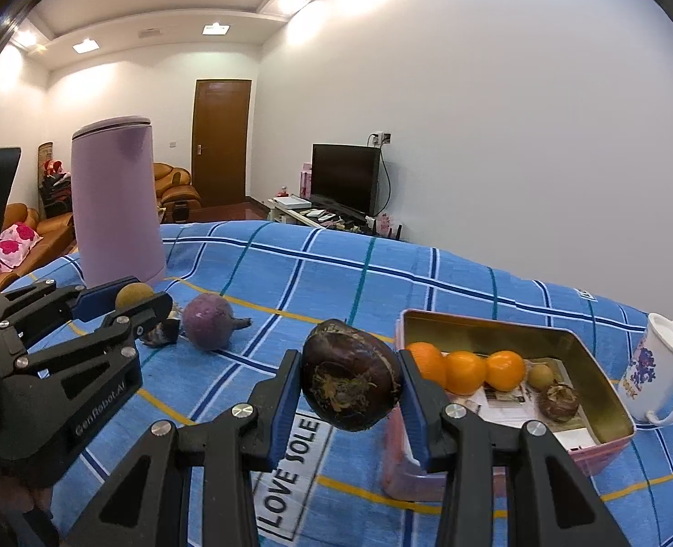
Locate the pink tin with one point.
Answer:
(611, 397)

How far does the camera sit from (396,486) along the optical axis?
0.385ft

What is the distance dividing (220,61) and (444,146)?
398.7cm

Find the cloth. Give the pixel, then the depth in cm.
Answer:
(457,285), 29.5 cm

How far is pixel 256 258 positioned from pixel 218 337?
0.143 m

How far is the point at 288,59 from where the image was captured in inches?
104.29

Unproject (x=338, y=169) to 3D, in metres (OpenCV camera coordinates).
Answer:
(0.011, -0.746, 1.919)

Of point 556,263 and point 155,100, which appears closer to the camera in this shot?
point 556,263

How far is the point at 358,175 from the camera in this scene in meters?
1.762

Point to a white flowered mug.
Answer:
[661, 376]

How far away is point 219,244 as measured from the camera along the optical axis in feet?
1.194

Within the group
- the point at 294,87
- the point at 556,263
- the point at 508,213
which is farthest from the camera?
the point at 294,87

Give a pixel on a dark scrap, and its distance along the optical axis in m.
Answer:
(163,334), 0.214 m

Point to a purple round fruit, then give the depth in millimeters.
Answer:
[207, 321], 211 millimeters

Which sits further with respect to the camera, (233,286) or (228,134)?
(228,134)

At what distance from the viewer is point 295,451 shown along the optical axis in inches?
5.90

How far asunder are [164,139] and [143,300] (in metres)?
4.468

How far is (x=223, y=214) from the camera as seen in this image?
3721 mm

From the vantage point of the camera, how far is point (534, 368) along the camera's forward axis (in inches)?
8.09

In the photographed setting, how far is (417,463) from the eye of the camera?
0.349 ft

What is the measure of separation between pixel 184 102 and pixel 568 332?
4.716 m

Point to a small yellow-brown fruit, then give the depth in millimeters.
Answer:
(540,376), 194 millimeters

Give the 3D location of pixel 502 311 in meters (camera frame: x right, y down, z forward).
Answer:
(0.185, 0.040, 0.270)
